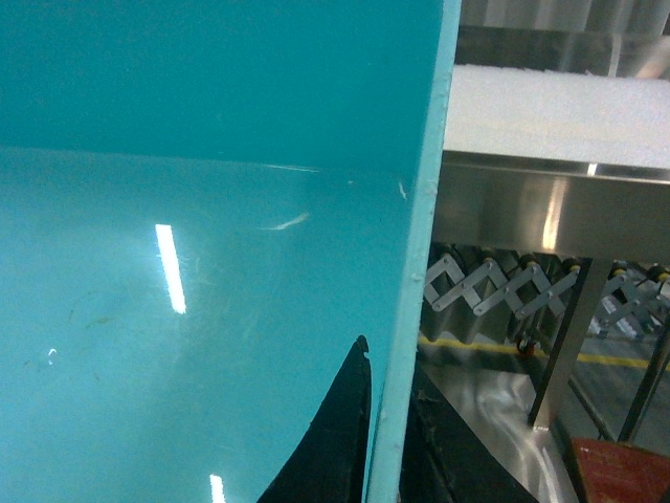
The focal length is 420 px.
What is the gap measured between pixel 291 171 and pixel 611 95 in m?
0.516

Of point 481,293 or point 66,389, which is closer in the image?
point 66,389

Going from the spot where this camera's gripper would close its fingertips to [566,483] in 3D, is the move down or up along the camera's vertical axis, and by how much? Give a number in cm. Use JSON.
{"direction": "down", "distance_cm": 45.6}

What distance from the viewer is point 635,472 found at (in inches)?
38.98

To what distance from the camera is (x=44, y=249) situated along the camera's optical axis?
0.189 meters

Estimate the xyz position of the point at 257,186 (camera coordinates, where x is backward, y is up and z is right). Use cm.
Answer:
(-19.1, 3.4, -3.7)

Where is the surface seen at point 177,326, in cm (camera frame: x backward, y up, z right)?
(-17.3, -2.7, -6.7)

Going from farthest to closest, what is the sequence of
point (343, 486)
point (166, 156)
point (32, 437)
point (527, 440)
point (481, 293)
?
point (481, 293) > point (527, 440) > point (166, 156) > point (32, 437) > point (343, 486)

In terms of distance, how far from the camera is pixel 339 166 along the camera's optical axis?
189 millimetres

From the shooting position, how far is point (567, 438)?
3.627 ft

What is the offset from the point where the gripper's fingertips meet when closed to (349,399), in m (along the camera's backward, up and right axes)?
(0.025, -0.003, -0.007)

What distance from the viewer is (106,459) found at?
156 mm

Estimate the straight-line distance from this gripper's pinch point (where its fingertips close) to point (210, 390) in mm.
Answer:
90

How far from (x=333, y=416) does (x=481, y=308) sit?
1.206 m

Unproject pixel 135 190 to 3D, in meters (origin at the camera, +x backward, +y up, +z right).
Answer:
(-0.195, 0.033, -0.094)

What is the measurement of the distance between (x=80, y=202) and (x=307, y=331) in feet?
0.410

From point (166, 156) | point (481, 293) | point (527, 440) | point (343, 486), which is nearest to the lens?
point (343, 486)

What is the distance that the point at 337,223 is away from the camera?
0.592ft

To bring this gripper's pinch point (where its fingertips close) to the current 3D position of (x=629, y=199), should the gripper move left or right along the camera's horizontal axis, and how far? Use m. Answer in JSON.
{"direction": "right", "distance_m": 0.246}

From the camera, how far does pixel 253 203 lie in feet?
0.614

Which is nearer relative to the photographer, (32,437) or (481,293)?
(32,437)

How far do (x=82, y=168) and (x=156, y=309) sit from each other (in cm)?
8.5

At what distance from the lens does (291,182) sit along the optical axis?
0.190 meters

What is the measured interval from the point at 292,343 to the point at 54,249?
0.387ft

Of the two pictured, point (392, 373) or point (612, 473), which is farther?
point (612, 473)

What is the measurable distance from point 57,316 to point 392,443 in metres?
0.166

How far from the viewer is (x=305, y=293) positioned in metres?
0.172
